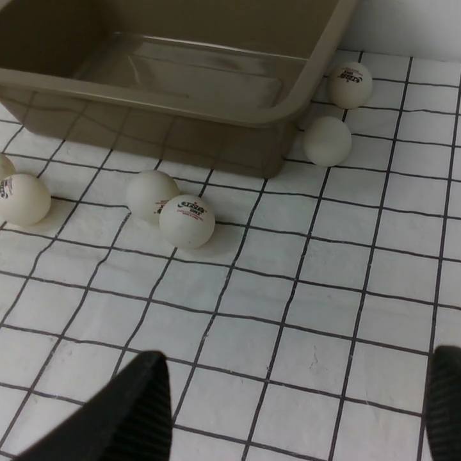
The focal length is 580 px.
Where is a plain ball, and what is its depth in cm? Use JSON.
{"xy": [326, 136], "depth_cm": 45.8}
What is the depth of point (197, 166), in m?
0.49
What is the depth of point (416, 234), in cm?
42.9
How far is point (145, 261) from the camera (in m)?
0.43
